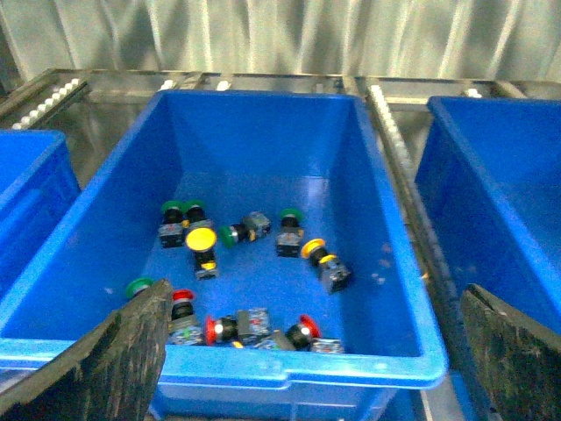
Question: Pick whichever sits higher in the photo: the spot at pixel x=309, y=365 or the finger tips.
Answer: The finger tips.

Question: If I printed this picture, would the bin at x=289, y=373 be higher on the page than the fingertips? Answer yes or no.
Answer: No.

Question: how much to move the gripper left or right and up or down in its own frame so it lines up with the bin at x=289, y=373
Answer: Left: 2mm, down: 141mm.

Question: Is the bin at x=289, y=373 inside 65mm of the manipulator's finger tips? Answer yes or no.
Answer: No.

